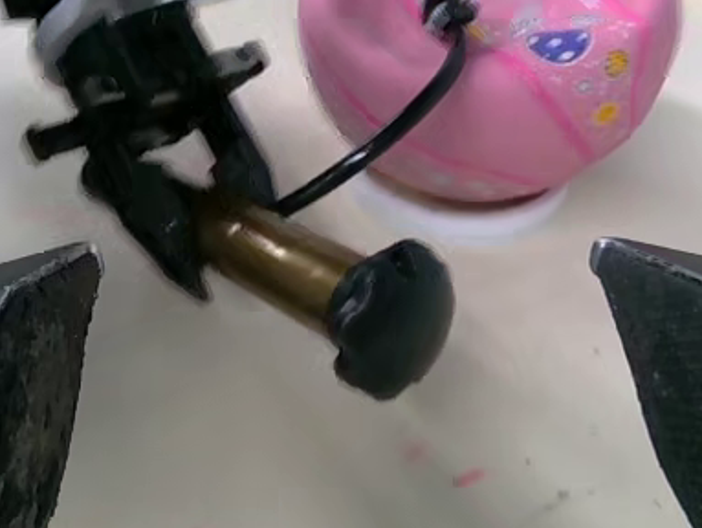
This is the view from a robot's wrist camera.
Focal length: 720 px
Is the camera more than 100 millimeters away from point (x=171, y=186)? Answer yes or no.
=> Yes
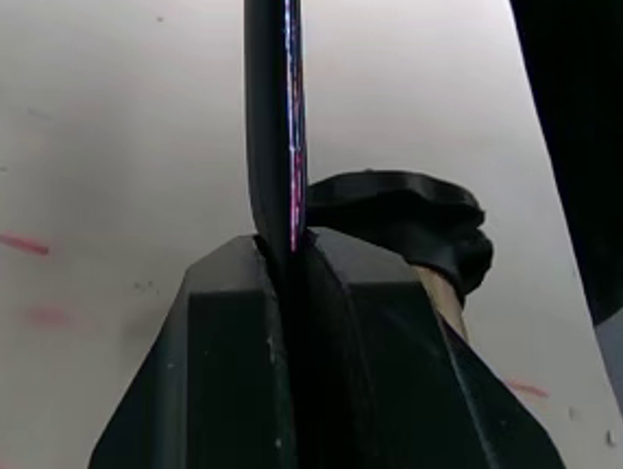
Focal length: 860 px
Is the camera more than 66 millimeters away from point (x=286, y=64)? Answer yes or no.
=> Yes
